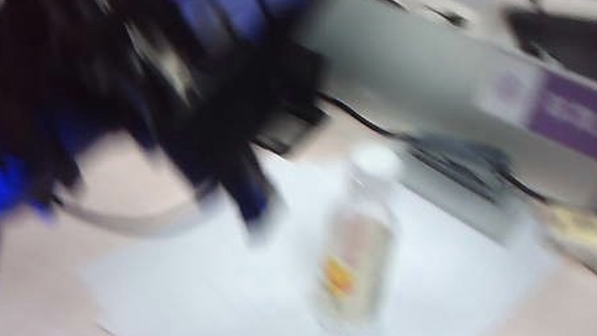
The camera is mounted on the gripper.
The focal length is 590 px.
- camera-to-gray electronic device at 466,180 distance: 29.6 inches
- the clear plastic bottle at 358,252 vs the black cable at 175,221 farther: the black cable
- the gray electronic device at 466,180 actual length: 6.7 inches
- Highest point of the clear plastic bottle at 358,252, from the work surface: 7.9 inches
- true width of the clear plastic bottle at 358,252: 2.2 inches
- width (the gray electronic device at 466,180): 3.7 inches
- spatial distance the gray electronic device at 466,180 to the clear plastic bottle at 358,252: 11.6 inches
